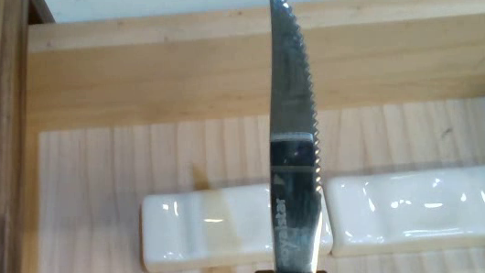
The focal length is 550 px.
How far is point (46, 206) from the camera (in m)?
0.339
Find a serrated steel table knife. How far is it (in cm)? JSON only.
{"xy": [296, 189], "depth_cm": 17.0}
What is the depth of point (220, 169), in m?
0.343
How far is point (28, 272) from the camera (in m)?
0.328
